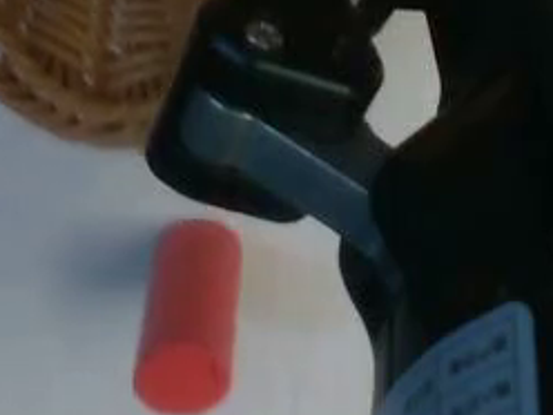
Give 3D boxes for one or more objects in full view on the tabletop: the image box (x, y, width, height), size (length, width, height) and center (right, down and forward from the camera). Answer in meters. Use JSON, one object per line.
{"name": "red cylinder", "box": [134, 221, 107, 194], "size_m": [0.028, 0.027, 0.060], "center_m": [-0.025, 0.030, 0.431]}

